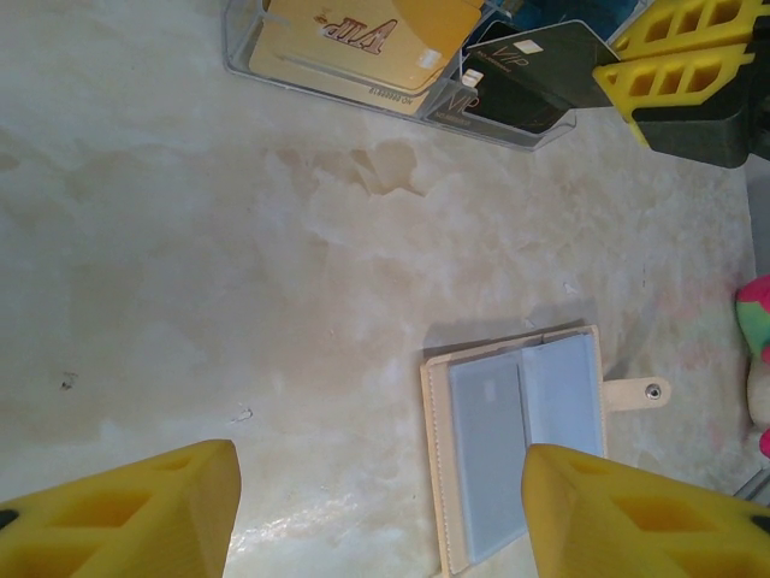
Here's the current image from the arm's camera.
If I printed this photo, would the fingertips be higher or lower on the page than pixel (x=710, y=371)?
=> lower
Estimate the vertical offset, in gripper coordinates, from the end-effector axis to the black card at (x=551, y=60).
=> up by 73 millimeters
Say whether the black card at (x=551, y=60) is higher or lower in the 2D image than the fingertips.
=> higher
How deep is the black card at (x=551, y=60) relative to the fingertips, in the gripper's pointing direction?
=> 166 millimeters
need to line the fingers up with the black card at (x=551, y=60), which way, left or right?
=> right
